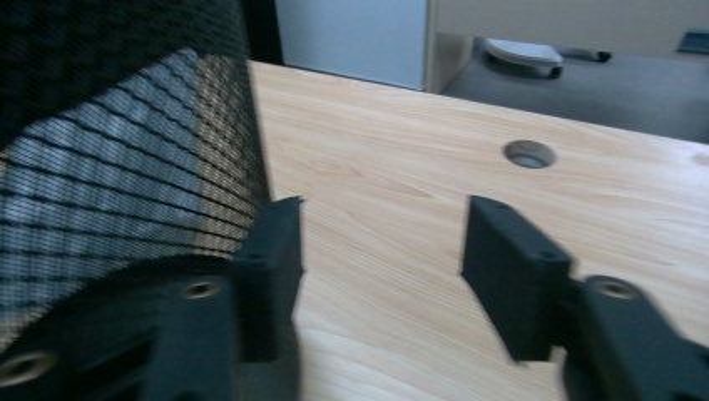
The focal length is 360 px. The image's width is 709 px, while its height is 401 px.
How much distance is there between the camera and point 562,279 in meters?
0.07

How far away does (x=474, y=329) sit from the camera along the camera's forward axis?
0.759 ft

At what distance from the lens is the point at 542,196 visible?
1.039 feet

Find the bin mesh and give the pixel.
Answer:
(126, 157)

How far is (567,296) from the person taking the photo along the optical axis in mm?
71

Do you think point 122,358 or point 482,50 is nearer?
point 122,358

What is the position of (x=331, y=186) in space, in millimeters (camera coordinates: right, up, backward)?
(-21, 13, -349)

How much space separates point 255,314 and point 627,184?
1.191 ft

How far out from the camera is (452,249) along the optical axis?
0.921ft

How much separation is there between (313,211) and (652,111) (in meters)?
1.75

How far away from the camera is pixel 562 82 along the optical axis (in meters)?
1.72

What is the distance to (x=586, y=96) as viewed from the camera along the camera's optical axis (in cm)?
161.0

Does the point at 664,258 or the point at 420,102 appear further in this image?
the point at 420,102

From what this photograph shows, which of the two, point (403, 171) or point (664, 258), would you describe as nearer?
point (664, 258)

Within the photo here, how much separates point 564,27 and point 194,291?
1.49m

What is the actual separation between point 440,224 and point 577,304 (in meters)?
0.23

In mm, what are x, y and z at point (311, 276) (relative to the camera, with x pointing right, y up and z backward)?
(-31, -57, -273)

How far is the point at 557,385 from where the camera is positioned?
8.01 inches
